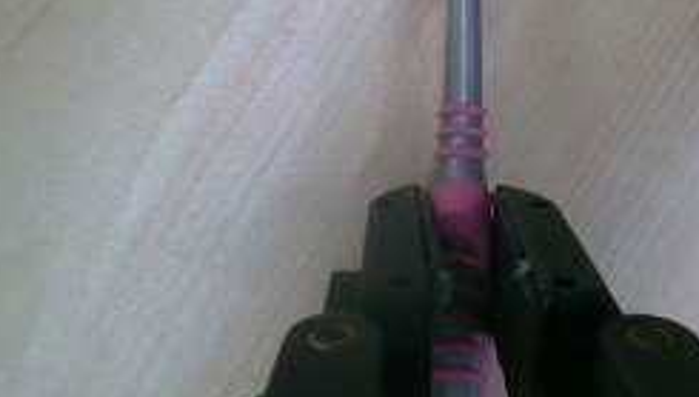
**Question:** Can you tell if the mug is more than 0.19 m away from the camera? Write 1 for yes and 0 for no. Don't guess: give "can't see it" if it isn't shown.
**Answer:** can't see it

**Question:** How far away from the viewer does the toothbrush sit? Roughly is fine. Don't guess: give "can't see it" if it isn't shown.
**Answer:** I'd estimate 0.10 m.

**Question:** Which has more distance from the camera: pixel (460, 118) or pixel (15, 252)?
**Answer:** Farther: pixel (15, 252)

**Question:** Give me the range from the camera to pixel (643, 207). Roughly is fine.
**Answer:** It's roughly 0.12 m from the lens.

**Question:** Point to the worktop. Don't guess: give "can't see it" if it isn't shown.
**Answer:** (84, 72)

